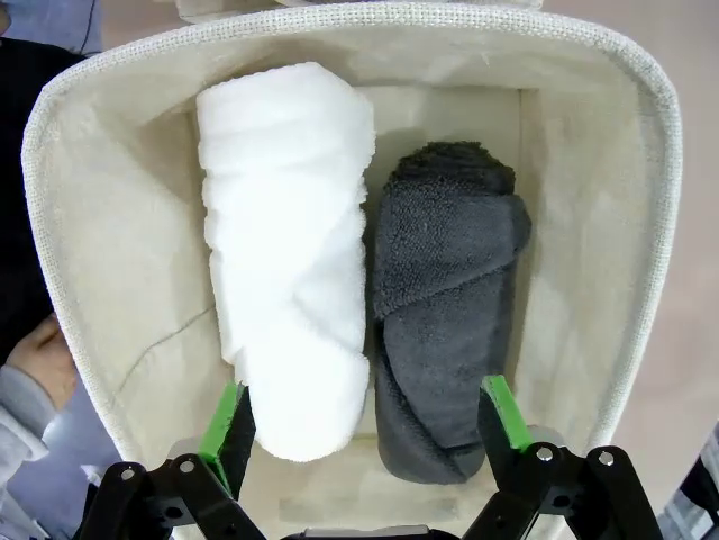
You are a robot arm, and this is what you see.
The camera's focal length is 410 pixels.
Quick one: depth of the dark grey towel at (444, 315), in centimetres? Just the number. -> 19.8
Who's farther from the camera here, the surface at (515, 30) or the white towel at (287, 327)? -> white towel at (287, 327)
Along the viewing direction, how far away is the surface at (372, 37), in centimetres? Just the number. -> 10.7
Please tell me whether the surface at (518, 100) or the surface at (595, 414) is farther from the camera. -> surface at (518, 100)
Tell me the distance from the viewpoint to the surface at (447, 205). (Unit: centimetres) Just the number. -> 18.3
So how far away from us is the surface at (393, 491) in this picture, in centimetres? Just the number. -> 26.4
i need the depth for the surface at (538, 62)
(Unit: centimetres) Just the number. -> 12.6
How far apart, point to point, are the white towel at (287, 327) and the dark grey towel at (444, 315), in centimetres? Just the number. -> 7.7
